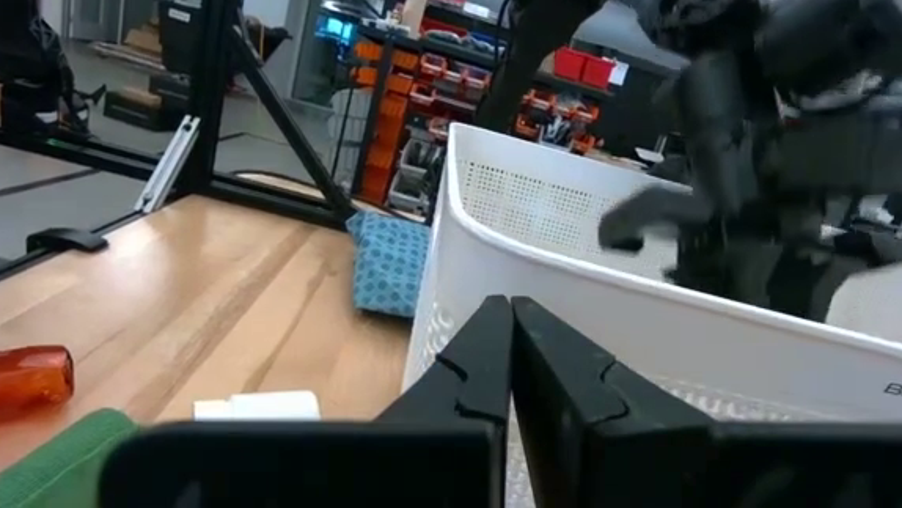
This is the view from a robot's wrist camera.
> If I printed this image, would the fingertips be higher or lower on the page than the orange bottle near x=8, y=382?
higher
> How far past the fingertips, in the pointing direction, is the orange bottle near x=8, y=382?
0.144 m
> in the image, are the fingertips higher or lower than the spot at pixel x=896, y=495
higher
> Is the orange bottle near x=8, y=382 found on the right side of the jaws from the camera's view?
no
